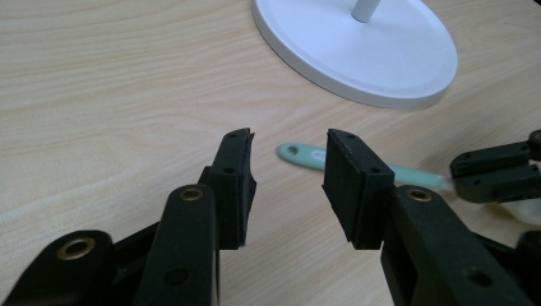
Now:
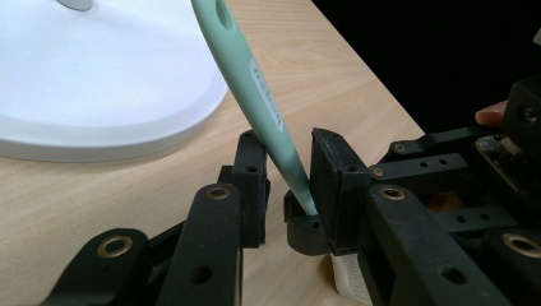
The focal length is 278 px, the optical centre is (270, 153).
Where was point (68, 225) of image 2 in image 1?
[397, 138]
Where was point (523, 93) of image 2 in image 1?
moved
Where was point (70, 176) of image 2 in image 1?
[389, 115]
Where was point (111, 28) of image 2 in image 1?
[382, 30]
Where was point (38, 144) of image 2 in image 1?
[381, 96]
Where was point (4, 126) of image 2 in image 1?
[367, 87]
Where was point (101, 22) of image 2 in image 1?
[376, 27]
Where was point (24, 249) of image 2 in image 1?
[385, 146]
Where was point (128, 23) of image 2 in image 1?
[388, 25]
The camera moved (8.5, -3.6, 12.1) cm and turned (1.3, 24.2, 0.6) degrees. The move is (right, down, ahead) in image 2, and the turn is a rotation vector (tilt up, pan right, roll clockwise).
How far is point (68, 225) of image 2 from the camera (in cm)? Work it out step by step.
In image 1: (397, 138)
Lens distortion: small
Corrected for the turn = (397, 138) rotated by (-1.3, -24.2, -0.6) degrees = (272, 145)
Parallax in x = 272 − 68 = 204 px
Pixels from centre = 272 − 270 = 2 px
Depth = (focal length × move right − pixels from centre × move ahead) / parallax = (278 × 8.5 − 2 × 12.1) / 204 = (2363 − 24.2) / 204 = 2338.8 / 204 = 11.5 cm
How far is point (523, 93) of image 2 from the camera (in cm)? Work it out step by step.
In image 1: it moved, so can't triangulate
Depth by eye ≈ 12.1 cm
